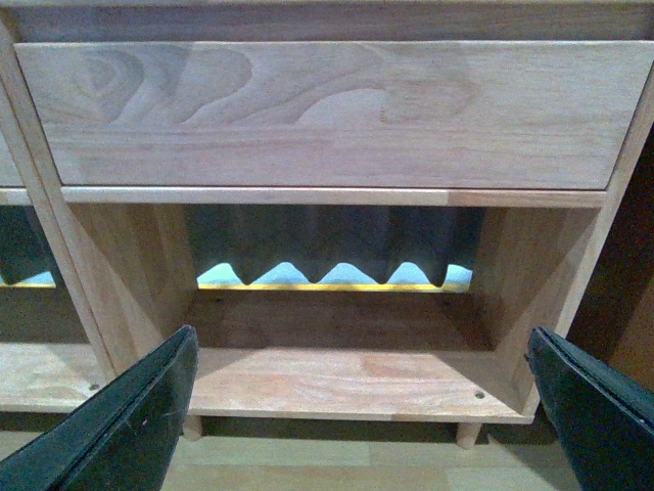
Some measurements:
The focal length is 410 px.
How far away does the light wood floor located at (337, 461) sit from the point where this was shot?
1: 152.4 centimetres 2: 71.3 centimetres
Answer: 2
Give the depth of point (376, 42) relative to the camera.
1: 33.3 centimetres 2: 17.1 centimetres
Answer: 1
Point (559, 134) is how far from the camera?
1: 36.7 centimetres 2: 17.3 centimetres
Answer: 1
